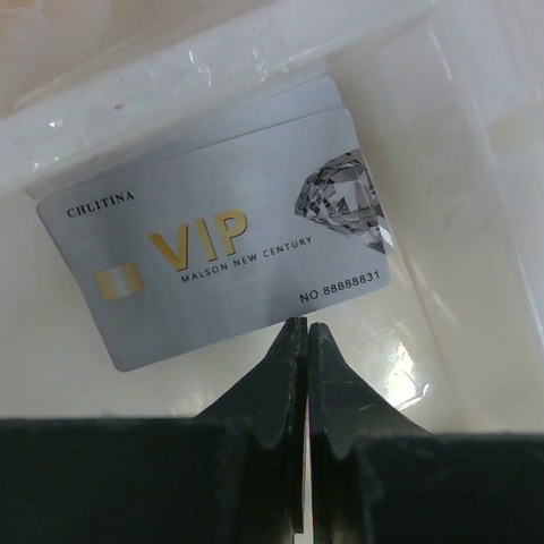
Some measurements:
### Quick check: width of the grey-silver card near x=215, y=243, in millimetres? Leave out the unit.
53

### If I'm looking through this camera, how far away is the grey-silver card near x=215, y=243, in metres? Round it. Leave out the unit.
0.14

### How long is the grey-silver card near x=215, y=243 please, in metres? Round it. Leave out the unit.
0.09

